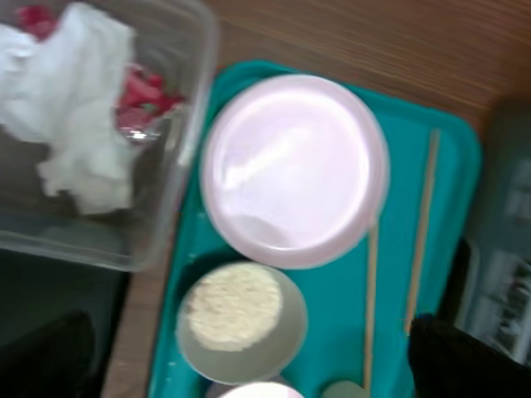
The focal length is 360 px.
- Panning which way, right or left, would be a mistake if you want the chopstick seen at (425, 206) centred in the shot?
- left
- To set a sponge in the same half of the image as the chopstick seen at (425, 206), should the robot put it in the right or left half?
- right
